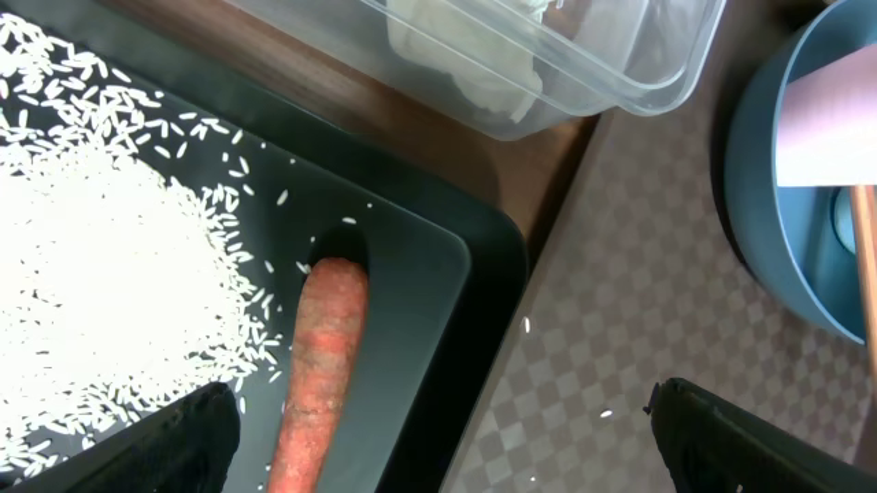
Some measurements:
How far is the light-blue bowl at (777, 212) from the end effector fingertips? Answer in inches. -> 8.4in in a straight line.
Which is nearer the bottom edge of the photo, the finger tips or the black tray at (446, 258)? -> The finger tips are nearer the bottom of the photo than the black tray at (446, 258).
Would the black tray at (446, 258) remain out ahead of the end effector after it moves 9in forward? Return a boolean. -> False
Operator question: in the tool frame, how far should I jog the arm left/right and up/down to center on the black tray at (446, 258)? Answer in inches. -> Go 0.1in to the right and 1.1in down.
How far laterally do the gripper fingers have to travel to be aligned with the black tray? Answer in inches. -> It comes to 0.1in to the right.
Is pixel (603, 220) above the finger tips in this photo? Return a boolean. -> True.
